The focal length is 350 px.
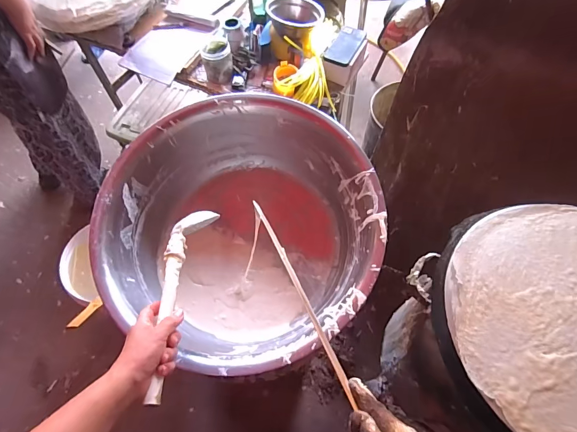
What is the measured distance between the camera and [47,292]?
4.382ft

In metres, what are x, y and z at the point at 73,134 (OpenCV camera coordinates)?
(-0.716, -0.270, 1.167)

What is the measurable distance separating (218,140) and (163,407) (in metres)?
0.917

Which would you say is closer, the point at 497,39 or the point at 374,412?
the point at 374,412

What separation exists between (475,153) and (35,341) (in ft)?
5.243

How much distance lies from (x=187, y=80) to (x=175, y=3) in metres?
0.377

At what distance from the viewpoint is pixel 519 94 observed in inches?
36.20

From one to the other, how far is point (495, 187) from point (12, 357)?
1.694 metres

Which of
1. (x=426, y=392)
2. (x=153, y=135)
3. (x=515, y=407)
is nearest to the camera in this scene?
(x=515, y=407)

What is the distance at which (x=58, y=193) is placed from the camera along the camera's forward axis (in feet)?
5.024

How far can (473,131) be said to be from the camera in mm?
993

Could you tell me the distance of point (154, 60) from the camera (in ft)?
3.539

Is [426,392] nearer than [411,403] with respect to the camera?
Yes

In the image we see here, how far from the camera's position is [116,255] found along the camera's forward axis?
2.290 ft

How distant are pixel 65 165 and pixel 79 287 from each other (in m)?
0.477

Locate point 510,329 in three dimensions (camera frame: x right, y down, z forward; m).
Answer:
(0.311, 0.159, 0.491)

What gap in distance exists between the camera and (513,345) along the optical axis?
1.578ft

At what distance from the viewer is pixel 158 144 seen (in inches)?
30.22

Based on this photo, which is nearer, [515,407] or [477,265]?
[515,407]

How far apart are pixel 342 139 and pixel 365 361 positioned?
34.33 inches

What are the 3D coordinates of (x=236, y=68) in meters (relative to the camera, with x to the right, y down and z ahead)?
(-0.156, -0.445, 1.058)

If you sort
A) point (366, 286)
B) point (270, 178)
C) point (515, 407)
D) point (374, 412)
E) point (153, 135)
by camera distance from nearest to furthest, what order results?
1. point (374, 412)
2. point (515, 407)
3. point (366, 286)
4. point (153, 135)
5. point (270, 178)

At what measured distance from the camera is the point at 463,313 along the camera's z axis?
1.654 ft
